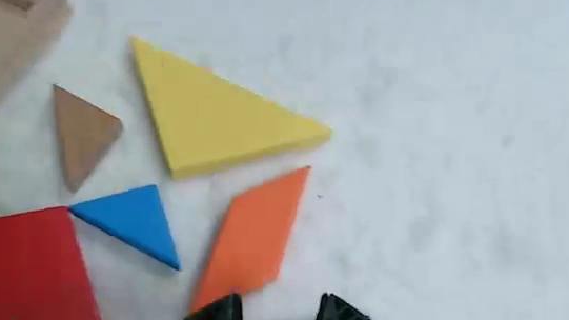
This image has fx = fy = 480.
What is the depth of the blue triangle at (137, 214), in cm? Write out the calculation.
Real span ≈ 2.5 cm
Edge pixels: (123, 241), (153, 185)
Span in the image = sqrt((153 - 123)^2 + (241 - 185)^2) = 64 px
Depth = focal length * real span / span in the image = 480 * 2.5 / 64 = 18.8 cm
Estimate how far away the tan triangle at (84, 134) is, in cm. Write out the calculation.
Real span ≈ 2.4 cm
Edge pixels: (60, 138), (121, 130)
Span in the image = sqrt((121 - 60)^2 + (138 - 130)^2) = 62 px
Depth = focal length * real span / span in the image = 480 * 2.4 / 62 = 18.6 cm
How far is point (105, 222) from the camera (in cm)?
18.2
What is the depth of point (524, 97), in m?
0.22
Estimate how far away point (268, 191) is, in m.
0.19
